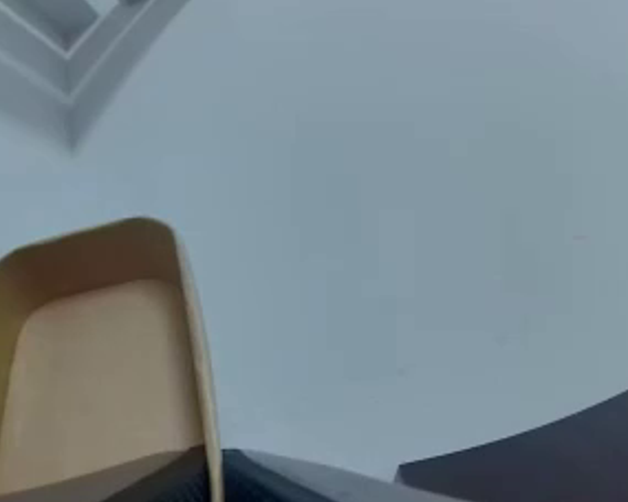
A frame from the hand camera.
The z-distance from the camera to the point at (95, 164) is 71.4 centimeters.
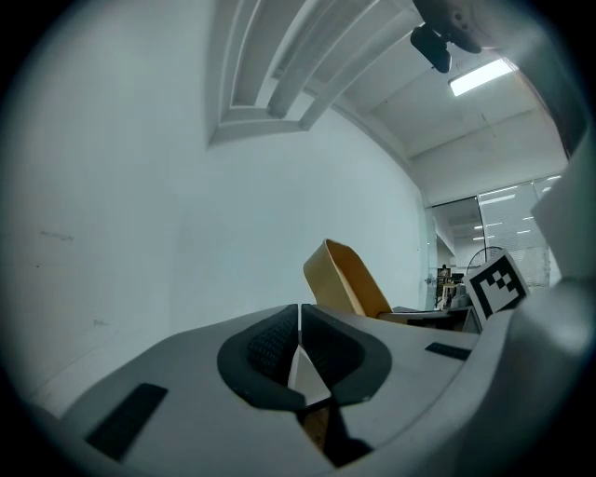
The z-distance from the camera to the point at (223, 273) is 57.4 centimeters.
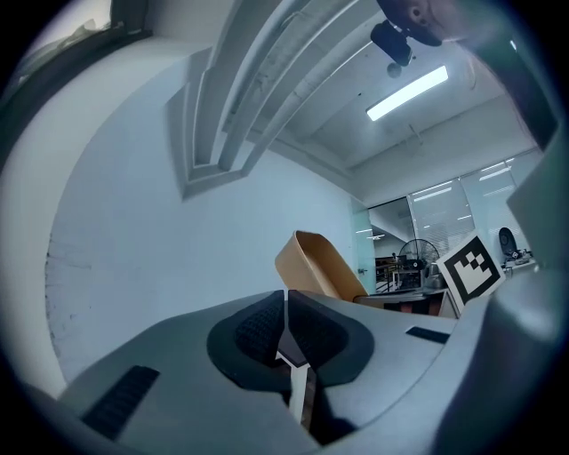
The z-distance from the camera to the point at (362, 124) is 212.0 centimeters.
